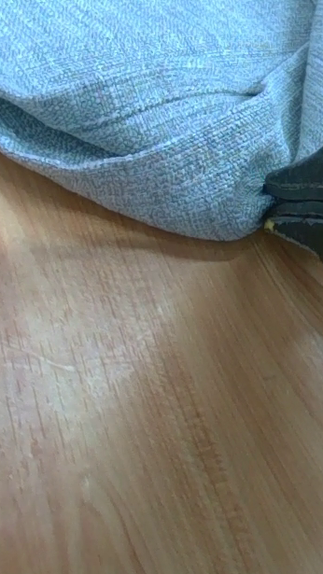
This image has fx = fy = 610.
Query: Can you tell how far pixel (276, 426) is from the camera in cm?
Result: 12.4 cm
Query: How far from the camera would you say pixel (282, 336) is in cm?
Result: 13.5 cm
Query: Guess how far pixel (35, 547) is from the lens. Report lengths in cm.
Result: 9.9 cm
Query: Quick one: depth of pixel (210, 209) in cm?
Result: 13.7 cm
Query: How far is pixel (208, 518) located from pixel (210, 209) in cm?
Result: 6.3 cm
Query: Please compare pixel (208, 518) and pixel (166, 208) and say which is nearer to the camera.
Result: pixel (208, 518)
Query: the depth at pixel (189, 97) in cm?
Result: 15.3 cm
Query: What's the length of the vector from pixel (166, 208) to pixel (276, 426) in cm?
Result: 5.1 cm
